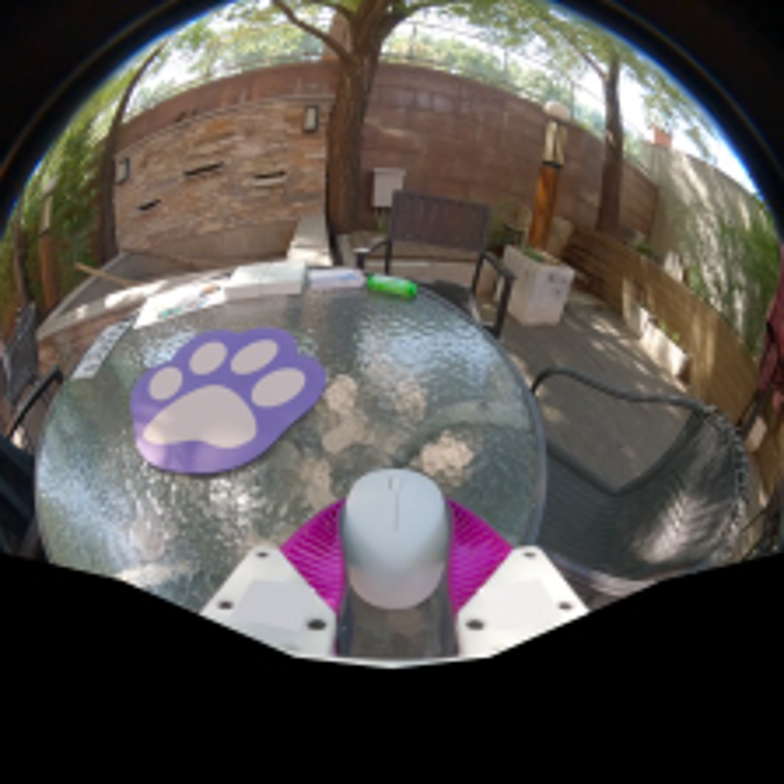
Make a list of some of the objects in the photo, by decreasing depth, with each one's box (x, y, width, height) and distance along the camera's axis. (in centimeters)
white electrical box: [371, 168, 35, 38]; 264.7 cm
white planter box: [504, 245, 70, 81]; 205.0 cm
black patio chair: [357, 189, 157, 151]; 133.0 cm
green bottle: [368, 273, 48, 25]; 56.0 cm
white box: [224, 262, 80, 39]; 53.5 cm
white paper: [133, 280, 91, 49]; 52.6 cm
purple paw mouse pad: [130, 329, 196, 143]; 32.4 cm

